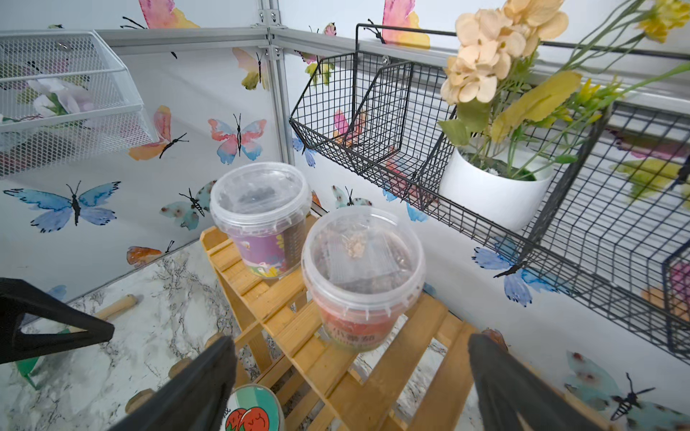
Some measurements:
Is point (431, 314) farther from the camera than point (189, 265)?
no
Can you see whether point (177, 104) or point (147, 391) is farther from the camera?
point (177, 104)
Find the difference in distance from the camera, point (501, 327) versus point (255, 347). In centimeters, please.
9.7
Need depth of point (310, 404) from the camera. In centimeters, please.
35.3
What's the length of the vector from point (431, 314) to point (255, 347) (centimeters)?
26.2
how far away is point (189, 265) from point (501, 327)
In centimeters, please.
64.3
